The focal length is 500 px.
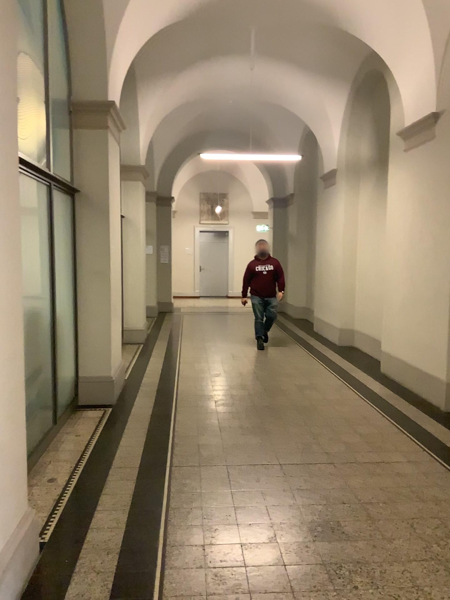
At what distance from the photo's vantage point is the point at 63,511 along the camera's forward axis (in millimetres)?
2971

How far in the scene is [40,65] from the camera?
152 inches

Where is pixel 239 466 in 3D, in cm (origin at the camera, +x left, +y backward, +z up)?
(-11, -363, -126)

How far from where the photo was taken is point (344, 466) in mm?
3633

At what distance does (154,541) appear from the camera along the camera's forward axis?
8.79ft

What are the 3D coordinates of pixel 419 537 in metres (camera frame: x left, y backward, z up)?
(-1.09, -2.77, -1.35)

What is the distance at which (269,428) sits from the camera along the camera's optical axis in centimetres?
438

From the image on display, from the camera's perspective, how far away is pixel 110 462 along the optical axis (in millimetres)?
3678

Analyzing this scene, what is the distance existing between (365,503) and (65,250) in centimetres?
309

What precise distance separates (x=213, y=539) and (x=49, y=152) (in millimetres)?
3291

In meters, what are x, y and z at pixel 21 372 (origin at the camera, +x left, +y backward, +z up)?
(0.94, -2.31, -0.37)

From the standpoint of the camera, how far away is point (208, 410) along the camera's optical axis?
488 cm

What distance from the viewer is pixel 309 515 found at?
2959 millimetres

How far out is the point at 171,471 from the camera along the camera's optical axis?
11.6ft

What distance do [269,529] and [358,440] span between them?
5.19 ft

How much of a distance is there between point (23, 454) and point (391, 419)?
3403mm

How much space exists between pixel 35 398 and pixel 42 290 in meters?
0.88
